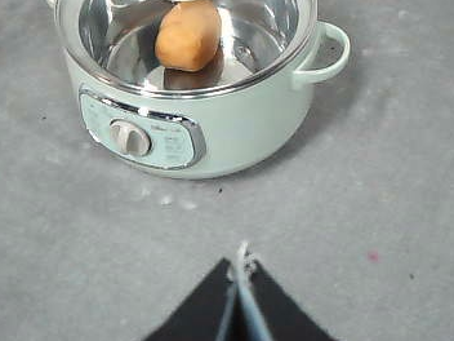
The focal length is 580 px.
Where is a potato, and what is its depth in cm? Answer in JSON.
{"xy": [186, 34], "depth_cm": 56.0}
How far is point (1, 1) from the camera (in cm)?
73.3
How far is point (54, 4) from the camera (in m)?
0.560
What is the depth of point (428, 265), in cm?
52.3
